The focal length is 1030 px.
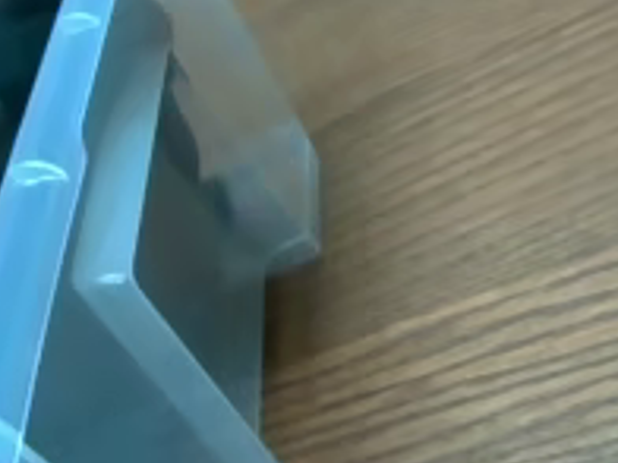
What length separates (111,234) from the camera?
23.4 cm

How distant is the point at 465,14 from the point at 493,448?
208 mm

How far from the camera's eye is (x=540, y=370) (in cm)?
28.3

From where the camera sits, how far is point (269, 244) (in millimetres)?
360

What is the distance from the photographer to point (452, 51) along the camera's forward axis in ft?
1.327

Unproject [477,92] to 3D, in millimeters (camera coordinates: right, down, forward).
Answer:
(63, -52, 379)

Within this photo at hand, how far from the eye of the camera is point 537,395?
0.278 m

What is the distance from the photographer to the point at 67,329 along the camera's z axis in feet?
0.706

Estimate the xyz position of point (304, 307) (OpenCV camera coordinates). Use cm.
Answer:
(0.0, 2.5, 35.2)

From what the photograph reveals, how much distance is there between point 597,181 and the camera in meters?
0.318

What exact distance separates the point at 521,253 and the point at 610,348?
5.0cm

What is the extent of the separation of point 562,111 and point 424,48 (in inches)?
3.38

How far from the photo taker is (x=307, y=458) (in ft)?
1.009

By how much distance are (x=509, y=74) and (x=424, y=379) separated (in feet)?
0.435

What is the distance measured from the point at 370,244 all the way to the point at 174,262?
8.7cm

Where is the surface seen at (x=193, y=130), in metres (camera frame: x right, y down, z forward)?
(-0.033, -0.031, 0.327)

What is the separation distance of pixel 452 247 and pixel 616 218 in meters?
0.056

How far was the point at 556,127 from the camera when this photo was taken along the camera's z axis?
1.132 ft
